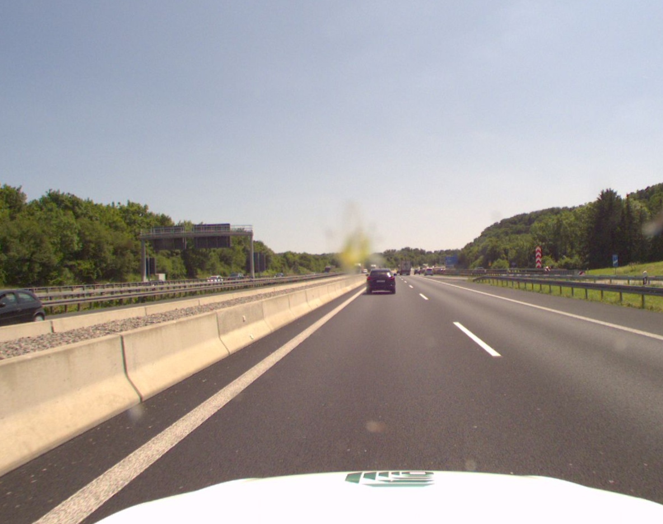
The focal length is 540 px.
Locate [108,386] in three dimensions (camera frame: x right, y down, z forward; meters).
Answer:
(-2.41, 1.35, 6.23)

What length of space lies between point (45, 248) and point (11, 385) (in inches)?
2620

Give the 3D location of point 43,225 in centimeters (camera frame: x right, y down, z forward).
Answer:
(-3185, -396, 6468)

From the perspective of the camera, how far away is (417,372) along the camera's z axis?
25.9ft

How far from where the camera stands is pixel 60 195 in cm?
7855

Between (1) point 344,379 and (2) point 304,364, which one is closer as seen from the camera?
(1) point 344,379

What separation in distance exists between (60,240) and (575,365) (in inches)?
2791

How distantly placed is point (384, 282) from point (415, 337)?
65.4ft

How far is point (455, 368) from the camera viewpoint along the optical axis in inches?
319

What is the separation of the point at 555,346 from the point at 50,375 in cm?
846

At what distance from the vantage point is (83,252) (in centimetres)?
7441

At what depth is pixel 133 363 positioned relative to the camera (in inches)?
271

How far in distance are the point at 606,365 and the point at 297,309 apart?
11495 millimetres

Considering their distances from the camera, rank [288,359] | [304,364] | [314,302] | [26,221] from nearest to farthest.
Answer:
[304,364]
[288,359]
[314,302]
[26,221]

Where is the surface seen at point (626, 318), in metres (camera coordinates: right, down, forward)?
(8.39, 1.59, 14.58)

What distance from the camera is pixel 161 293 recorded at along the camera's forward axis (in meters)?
45.3

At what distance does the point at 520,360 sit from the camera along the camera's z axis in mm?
8484

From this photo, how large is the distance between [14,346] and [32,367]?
3138mm

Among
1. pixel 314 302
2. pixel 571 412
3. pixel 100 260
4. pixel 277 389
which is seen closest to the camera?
pixel 571 412

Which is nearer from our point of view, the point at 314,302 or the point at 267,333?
the point at 267,333

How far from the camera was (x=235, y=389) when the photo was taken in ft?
23.4

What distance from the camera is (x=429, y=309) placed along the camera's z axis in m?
19.4

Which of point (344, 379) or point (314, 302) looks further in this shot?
point (314, 302)
